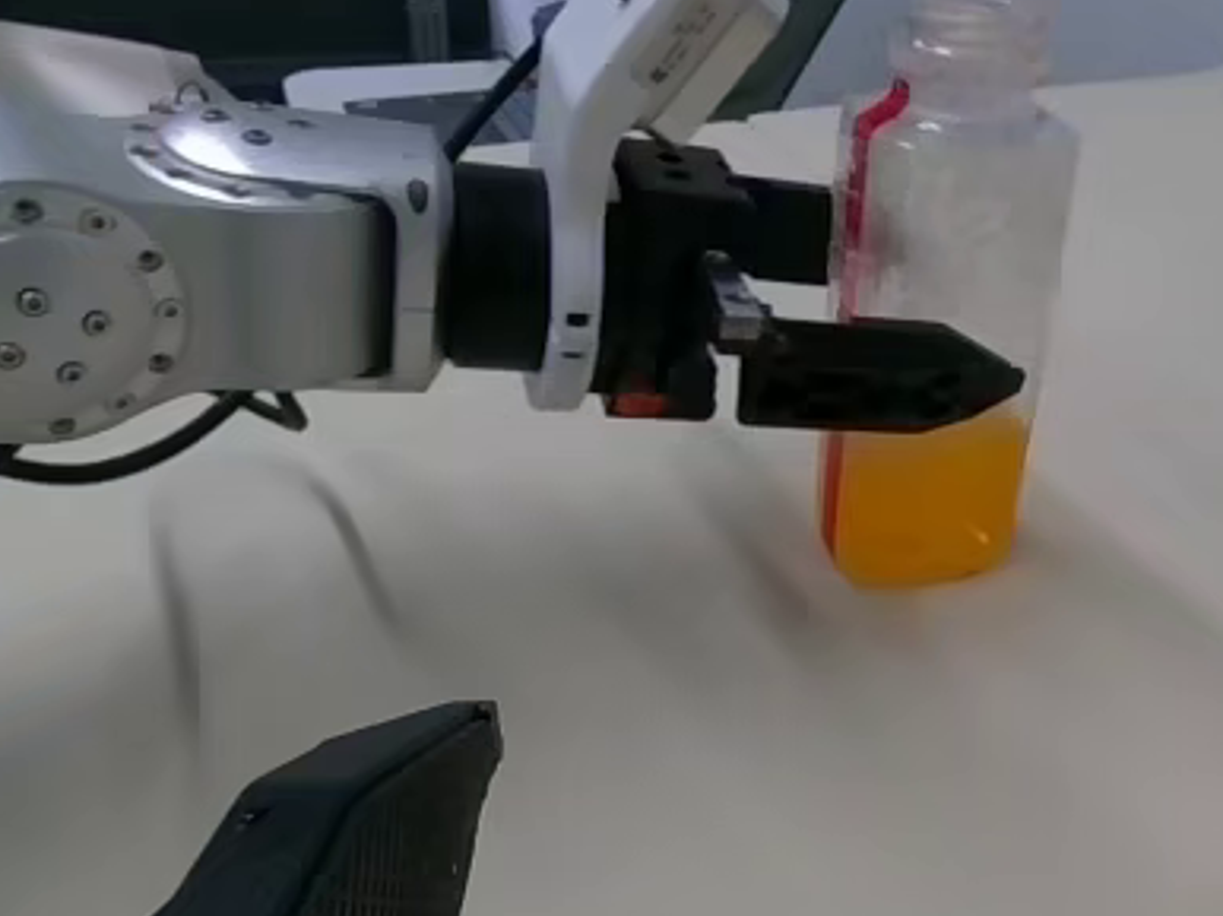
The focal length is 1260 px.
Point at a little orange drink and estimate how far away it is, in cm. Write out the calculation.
Position in the image: (923, 502)
Edge pixels: (838, 277), (1056, 294)
Apparent size = √((1056 − 838)² + (294 − 277)²) = 219 px
Physical size ≈ 5.8 cm
Distance = focal length × physical size ÷ apparent size = 1260 × 5.8 ÷ 219 = 33.4 cm
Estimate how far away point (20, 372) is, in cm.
24.6
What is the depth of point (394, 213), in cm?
26.9
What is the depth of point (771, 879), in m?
0.283
